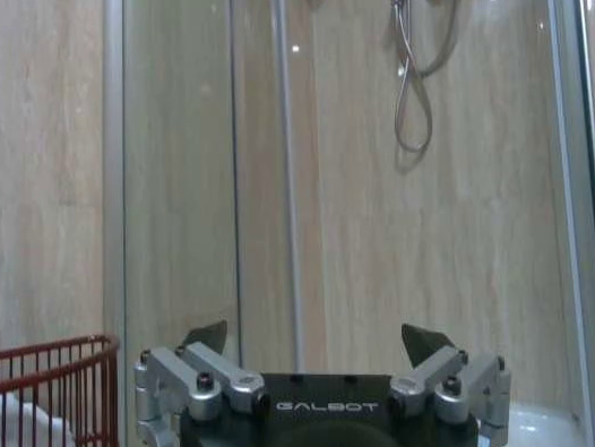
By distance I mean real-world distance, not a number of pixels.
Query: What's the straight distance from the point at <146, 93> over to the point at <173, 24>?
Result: 13.9 cm
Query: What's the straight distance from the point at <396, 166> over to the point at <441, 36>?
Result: 37.4 cm
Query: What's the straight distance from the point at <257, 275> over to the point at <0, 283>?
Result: 48.8 cm
